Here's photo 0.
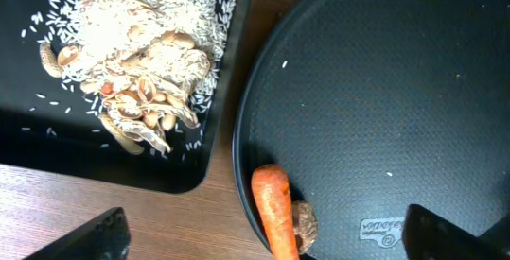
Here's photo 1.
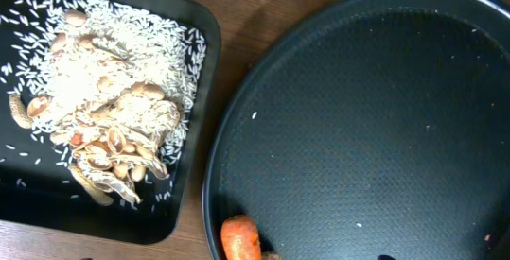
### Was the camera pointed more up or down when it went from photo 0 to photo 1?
up

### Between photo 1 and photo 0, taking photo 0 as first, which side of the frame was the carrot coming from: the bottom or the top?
the top

